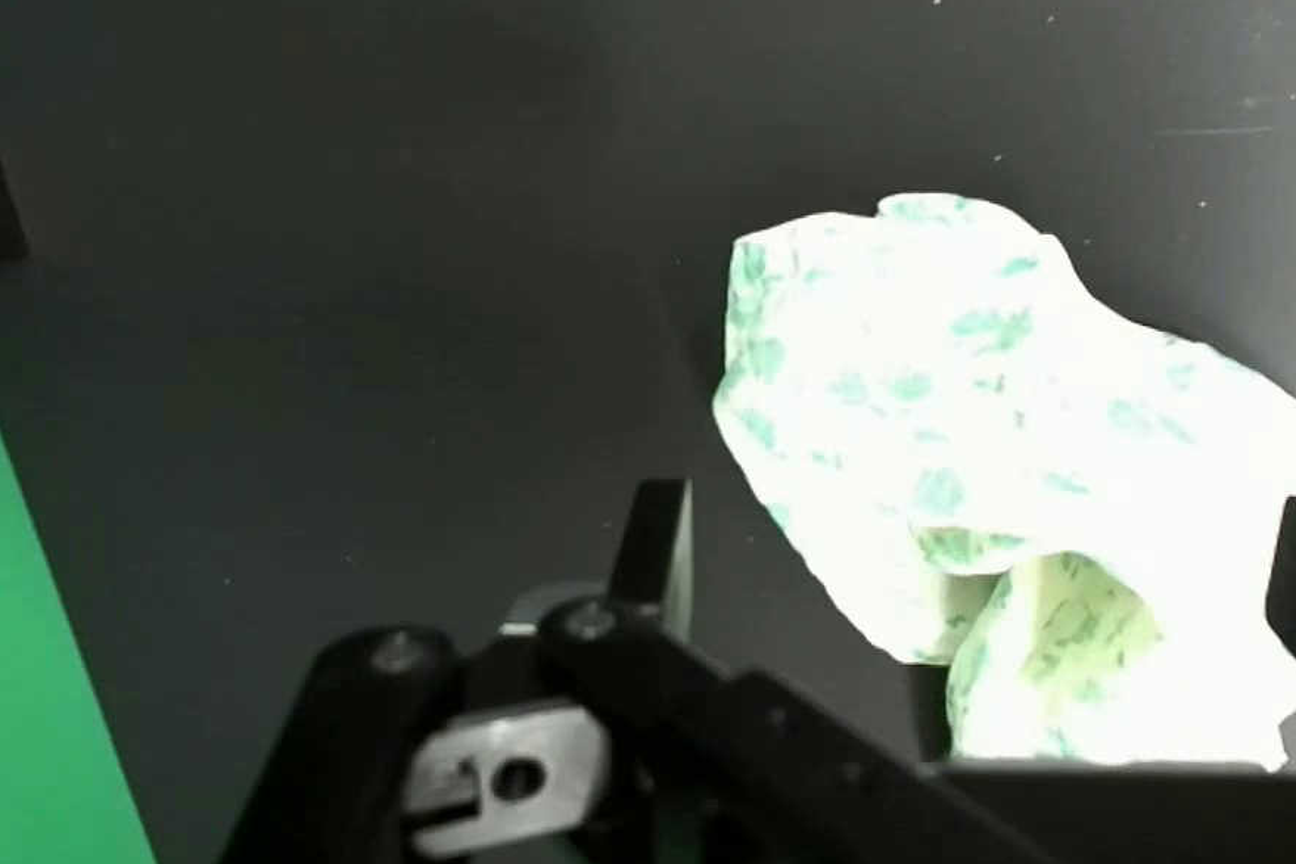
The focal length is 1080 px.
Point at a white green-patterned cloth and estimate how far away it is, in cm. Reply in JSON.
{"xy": [1022, 465], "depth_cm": 24.1}
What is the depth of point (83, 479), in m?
0.38
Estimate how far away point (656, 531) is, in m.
0.14
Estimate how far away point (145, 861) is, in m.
0.42
